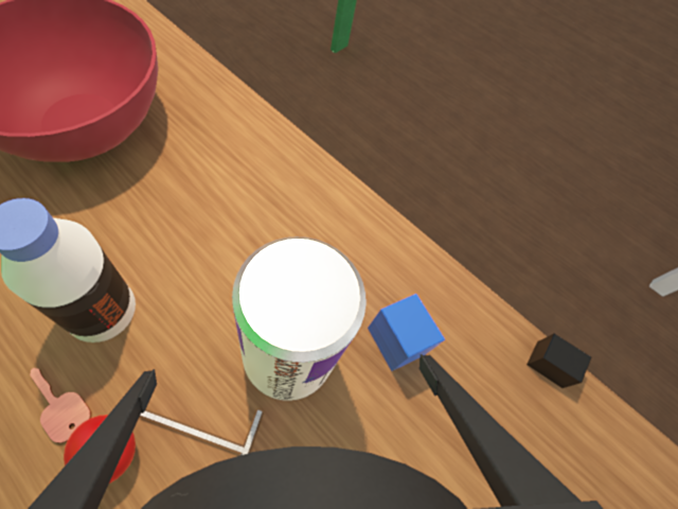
[request] Please verify whether the lens is less than 70cm from the bowl at [47, 76].
[reply] Yes
[request] How far off is the can at [296, 314] from whoever took this picture?
[reply] Approx. 19.7cm
[request] Need the farther of the hex key at [208, 435] and the bottle at [59, 270] from the camera.
[reply] The hex key
[request] So how far away from us is point [459, 237] in this picture?
[reply] Approx. 154.2cm
[request] what is distance between the bowl at [47, 76] and the bottle at [59, 270]
[reply] Approx. 27.7cm
